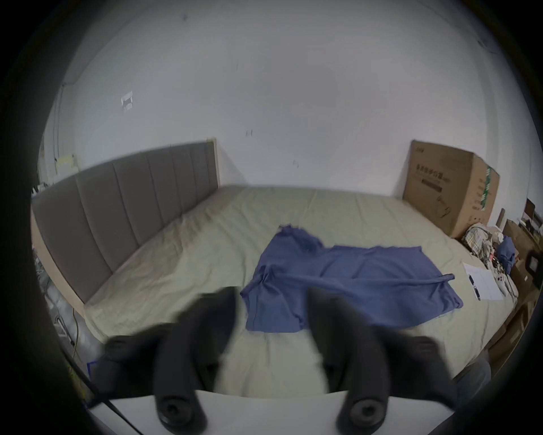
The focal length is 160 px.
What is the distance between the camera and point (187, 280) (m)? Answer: 0.374 m
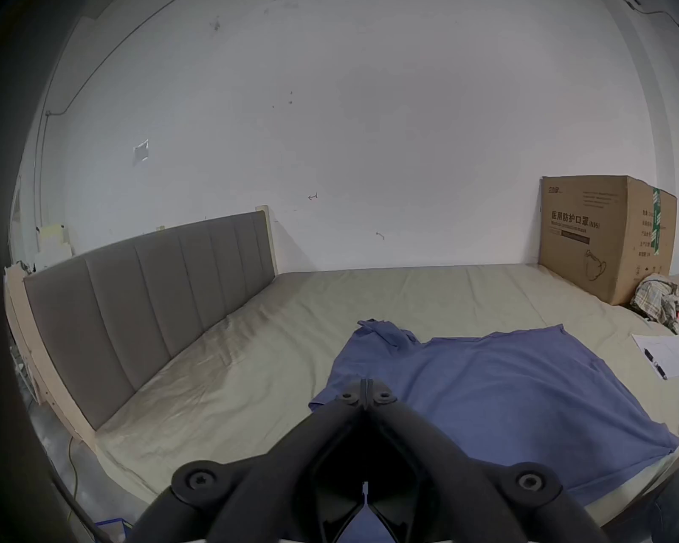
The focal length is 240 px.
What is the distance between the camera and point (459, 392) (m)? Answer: 0.374 m
